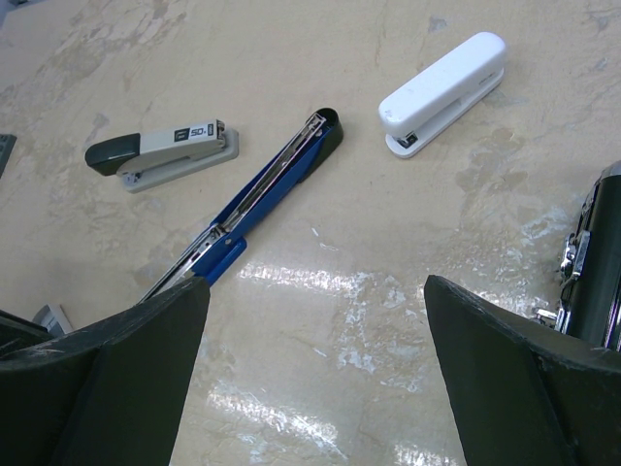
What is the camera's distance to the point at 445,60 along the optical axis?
0.276 meters

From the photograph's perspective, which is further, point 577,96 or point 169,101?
point 169,101

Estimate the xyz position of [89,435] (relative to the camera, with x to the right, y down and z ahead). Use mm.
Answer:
(-45, 39, 74)

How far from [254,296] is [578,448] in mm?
288

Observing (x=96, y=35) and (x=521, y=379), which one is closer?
(x=521, y=379)

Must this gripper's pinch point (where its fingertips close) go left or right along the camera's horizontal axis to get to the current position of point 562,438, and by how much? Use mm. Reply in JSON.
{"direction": "right", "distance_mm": 45}

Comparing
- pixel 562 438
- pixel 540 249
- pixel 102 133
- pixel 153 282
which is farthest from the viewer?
pixel 102 133

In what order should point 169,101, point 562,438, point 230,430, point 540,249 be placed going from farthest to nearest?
point 169,101, point 230,430, point 540,249, point 562,438

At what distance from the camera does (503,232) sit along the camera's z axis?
27.2 cm

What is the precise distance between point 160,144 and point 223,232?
0.375ft

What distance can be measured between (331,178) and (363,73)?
10.6 cm

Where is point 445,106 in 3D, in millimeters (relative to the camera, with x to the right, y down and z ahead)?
(95, -98, 282)

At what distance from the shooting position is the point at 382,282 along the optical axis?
0.295 meters

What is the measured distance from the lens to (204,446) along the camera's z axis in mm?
316

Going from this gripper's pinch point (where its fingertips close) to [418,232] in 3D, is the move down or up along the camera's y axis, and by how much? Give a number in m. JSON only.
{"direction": "up", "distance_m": 0.023}

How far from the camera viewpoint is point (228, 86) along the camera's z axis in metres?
0.416

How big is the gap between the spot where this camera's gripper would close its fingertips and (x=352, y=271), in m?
0.160

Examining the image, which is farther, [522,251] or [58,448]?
[522,251]

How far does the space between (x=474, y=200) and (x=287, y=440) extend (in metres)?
0.231

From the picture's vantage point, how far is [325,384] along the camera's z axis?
11.46 inches

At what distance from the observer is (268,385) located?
0.308 m

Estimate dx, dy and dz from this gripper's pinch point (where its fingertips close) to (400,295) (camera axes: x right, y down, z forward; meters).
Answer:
(0.063, 0.025, 0.138)

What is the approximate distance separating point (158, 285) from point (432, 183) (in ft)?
0.838

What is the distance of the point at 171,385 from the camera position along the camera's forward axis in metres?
0.114

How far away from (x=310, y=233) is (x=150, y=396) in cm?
23.8

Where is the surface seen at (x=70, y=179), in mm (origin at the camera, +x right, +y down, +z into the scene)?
(-316, -76, 481)

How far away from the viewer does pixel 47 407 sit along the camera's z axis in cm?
6.3
